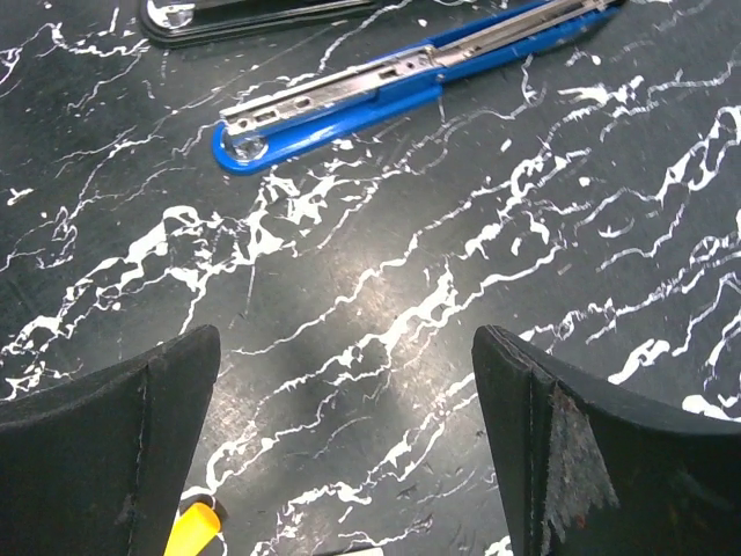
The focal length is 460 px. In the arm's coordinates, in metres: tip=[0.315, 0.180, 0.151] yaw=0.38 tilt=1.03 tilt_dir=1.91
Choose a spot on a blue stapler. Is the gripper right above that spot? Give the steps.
Blue stapler: pixel (269, 130)
Where the gripper would land: (337, 342)
Offset right in the picture ≈ -0.042 m
Offset up in the picture ≈ 0.123 m
Picture right, in the arm's axes = (cos(yaw), sin(yaw)) = (cos(0.38), sin(0.38)) = (0.929, 0.371)
Picture up, in the arm's axes = (-sin(yaw), cos(yaw)) = (-0.371, 0.929)
Move = offset right · picture right + offset up · picture up = -0.042 · (0.929, 0.371) + 0.123 · (-0.371, 0.929) = (-0.085, 0.099) m
Target = tip + move = (0.315, 0.180) + (-0.085, 0.099) = (0.230, 0.279) m
Length of the move = √((-0.085)² + 0.099²) = 0.130 m
Lined up (within 0.02 m)? 0.130 ≥ 0.02, so no
